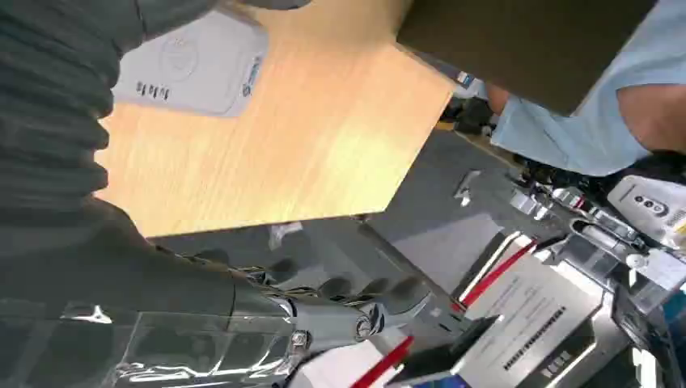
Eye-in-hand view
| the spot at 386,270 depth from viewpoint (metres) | 1.53 |
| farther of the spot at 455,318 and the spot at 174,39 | spot at 455,318 |
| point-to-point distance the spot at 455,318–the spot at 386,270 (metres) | 0.34 |
